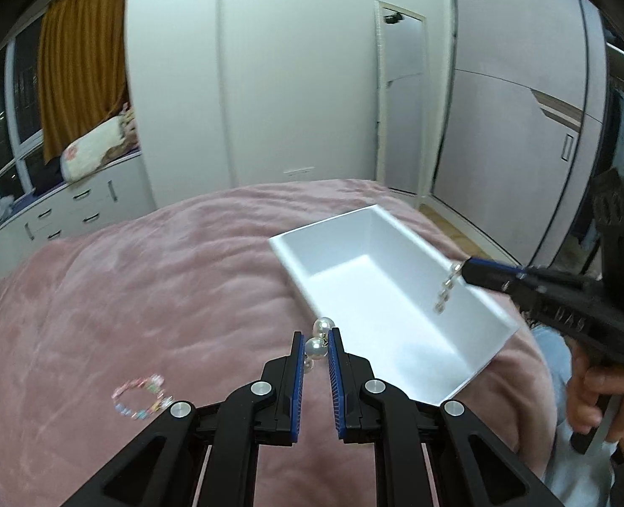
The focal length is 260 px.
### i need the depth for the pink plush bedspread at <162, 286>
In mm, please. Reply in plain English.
From the look of it, the pink plush bedspread at <162, 286> is 401 millimeters from the camera.

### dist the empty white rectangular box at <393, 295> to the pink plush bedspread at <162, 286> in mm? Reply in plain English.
The Euclidean distance from the empty white rectangular box at <393, 295> to the pink plush bedspread at <162, 286> measures 395 millimeters.

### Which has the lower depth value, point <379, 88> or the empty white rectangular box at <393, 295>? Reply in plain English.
Between point <379, 88> and the empty white rectangular box at <393, 295>, the lens is nearest to the empty white rectangular box at <393, 295>.

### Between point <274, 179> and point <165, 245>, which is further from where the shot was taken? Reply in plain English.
Ranking point <165, 245> and point <274, 179> by depth, the farther comes out as point <274, 179>.

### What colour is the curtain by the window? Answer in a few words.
Golden brown

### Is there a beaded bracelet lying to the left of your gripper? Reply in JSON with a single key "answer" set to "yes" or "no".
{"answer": "yes"}

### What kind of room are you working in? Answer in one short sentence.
I am working in a bedroom.

